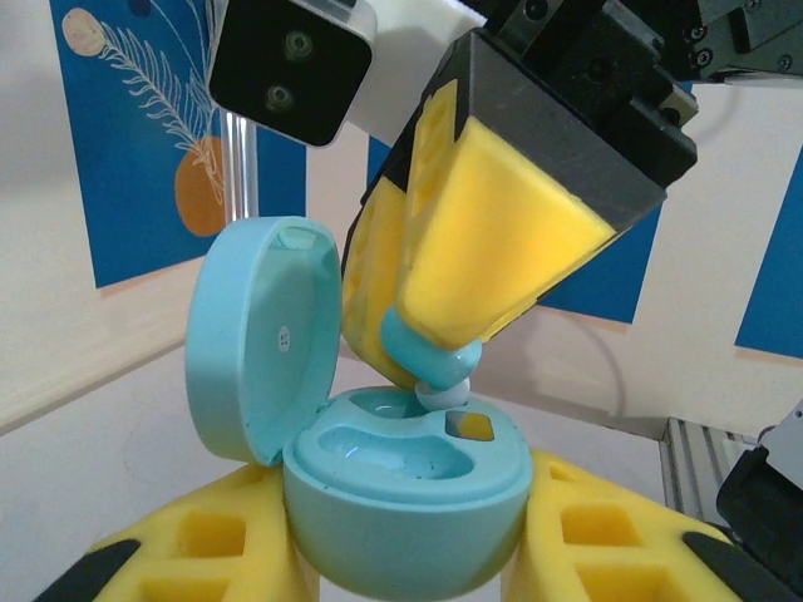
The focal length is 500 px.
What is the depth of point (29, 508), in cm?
46.1
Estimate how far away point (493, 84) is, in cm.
10.1
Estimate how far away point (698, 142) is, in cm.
58.5
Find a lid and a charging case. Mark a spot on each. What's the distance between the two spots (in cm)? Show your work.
Lid: pixel (264, 329), depth ~ 8.4 cm
Charging case: pixel (405, 496), depth ~ 6.9 cm
Gap in the image plane ~ 3.3 cm
Depth gap = 8.4 - 6.9 = 1.5 cm
Straight-line distance = sqrt(gap in the image plane**2 + depth gap**2) = sqrt(3.3**2 + 1.5**2) = 3.6 cm
